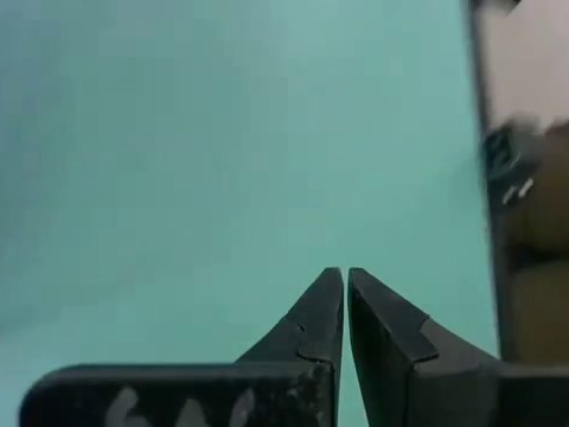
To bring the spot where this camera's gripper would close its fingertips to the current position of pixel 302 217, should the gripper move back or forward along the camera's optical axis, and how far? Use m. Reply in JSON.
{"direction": "forward", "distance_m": 0.224}

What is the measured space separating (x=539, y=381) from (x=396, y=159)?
1.147 ft

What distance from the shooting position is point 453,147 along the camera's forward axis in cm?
37.9

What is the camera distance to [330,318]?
73 mm

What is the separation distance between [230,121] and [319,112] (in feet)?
0.280

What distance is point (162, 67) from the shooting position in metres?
0.357

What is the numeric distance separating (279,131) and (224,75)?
0.075 m

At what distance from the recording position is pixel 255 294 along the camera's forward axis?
308 millimetres

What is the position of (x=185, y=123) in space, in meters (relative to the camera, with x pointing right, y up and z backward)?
(-0.086, 0.078, -0.342)

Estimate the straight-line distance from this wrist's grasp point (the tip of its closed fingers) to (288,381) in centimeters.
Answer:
7.6

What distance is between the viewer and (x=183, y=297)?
0.983 feet

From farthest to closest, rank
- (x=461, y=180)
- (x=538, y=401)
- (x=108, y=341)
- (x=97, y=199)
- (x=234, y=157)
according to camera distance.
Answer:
1. (x=461, y=180)
2. (x=234, y=157)
3. (x=97, y=199)
4. (x=108, y=341)
5. (x=538, y=401)

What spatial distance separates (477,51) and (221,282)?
14.88 inches

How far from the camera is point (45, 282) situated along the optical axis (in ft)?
0.946

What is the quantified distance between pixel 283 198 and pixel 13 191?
0.208 m

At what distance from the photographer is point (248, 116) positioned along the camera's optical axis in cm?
35.5

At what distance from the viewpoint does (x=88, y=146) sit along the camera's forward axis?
323mm

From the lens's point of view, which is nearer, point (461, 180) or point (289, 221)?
point (289, 221)

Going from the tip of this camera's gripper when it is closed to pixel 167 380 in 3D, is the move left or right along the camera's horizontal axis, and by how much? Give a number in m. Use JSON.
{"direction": "left", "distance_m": 0.028}

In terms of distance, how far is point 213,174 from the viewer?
0.332m

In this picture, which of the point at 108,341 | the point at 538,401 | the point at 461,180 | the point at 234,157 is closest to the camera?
the point at 538,401

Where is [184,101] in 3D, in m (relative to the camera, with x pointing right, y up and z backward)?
(-0.089, 0.100, -0.349)

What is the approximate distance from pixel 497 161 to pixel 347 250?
16.9 centimetres

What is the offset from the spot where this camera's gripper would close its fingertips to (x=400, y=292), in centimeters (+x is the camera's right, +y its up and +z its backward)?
(8.3, -4.8, -21.8)

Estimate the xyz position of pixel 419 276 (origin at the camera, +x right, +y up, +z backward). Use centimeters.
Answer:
(11.9, -5.6, -33.2)
